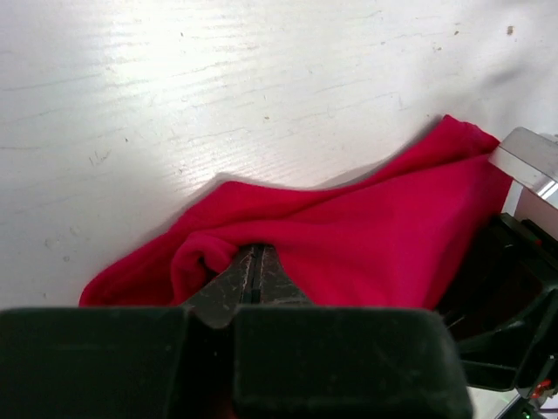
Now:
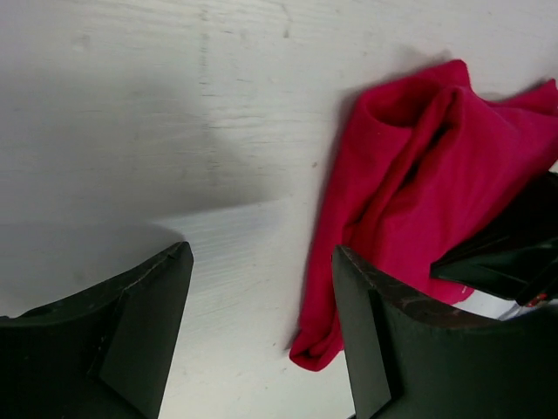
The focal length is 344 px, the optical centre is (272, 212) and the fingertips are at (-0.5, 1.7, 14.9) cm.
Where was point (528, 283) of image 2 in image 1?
[518, 369]
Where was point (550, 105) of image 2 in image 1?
[461, 143]
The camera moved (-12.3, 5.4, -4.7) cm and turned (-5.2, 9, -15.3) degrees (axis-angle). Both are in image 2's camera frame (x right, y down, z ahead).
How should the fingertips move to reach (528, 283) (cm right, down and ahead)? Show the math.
Match in image 1: (518, 369)
Lens distortion: small
Without the rotation = (518, 369) rotated by (5.2, -9, 15.3) degrees = (398, 367)
Parallax in x = 398 - 528 = -130 px
Pixels from centre = 398 - 272 = 126 px
Depth = (focal length * move right - pixels from centre * move ahead) / parallax = (344 * (-12.3) - 126 * (-4.7)) / (-130) = (-4231.2 - (-592.2)) / (-130) = -3639 / (-130) = 28.0 cm
Right of the camera: about 21.2 cm
Down from the camera: about 5.8 cm
Offset = (right, down, depth) - fingertips = (21.2, 5.8, 28.0) - (-0.5, 1.7, 14.9) = (21.7, 4.1, 13.1) cm
Would the fingertips close on that exact spot? no
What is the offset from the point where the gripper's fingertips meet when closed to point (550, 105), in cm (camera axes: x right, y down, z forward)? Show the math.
Match in image 1: (461, 143)
Lens distortion: small
Without the rotation = (461, 143) rotated by (5.2, -9, 15.3) degrees = (413, 159)
Parallax in x = 413 - 550 = -137 px
Pixels from centre = 413 - 272 = 141 px
Depth = (focal length * move right - pixels from centre * move ahead) / parallax = (344 * (-12.3) - 141 * (-4.7)) / (-137) = (-4231.2 - (-662.7)) / (-137) = -3568.5 / (-137) = 26.0 cm
Right of the camera: about 21.3 cm
Down from the camera: about -8.3 cm
Offset = (right, down, depth) - fingertips = (21.3, -8.3, 26.0) - (-0.5, 1.7, 14.9) = (21.8, -10.0, 11.1) cm
Would the fingertips close on that exact spot? no
